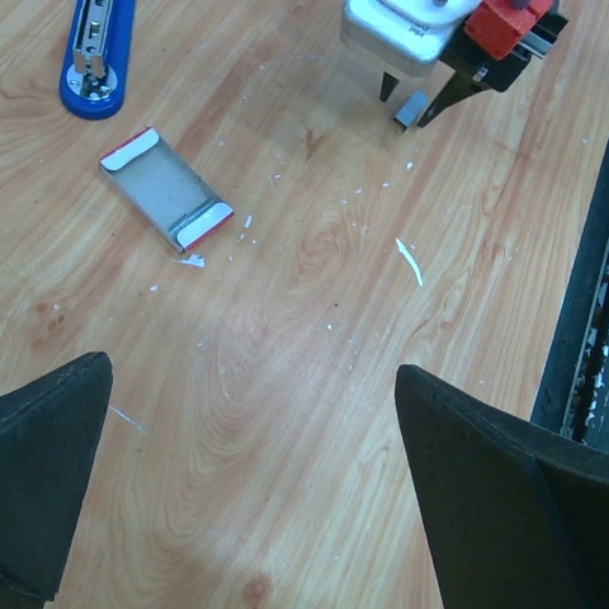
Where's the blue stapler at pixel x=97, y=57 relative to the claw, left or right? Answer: Going by the photo, left.
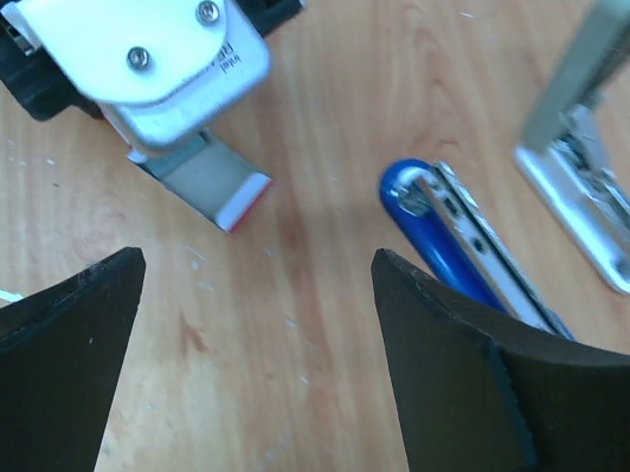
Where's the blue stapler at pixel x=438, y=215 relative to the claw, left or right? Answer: Going by the photo, right.
